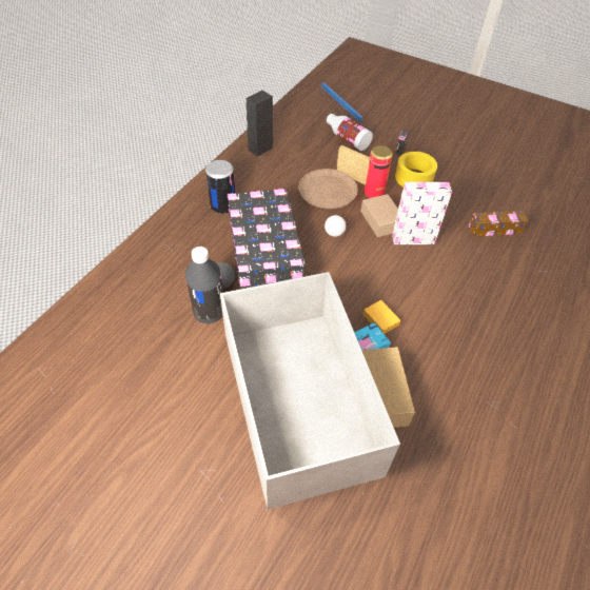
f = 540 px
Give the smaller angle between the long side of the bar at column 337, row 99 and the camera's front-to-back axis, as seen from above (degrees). 33
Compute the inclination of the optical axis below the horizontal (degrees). 52
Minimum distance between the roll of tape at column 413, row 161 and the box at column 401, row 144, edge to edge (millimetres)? 47
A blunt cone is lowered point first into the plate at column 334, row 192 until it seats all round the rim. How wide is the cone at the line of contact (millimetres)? 150
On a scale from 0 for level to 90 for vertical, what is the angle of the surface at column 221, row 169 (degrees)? 1
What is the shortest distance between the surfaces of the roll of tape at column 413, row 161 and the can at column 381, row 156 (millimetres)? 55
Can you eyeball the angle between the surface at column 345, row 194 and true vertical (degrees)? 89
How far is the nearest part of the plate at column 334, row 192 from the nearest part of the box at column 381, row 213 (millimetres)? 31
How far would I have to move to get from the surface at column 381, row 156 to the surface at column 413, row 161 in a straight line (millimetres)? 202
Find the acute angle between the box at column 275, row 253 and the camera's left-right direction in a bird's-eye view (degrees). 80
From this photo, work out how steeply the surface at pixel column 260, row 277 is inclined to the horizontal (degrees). 90
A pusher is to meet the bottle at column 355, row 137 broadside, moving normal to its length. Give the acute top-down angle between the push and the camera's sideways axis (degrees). 44
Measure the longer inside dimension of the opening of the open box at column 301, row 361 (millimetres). 355
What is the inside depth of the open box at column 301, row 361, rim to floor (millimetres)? 142
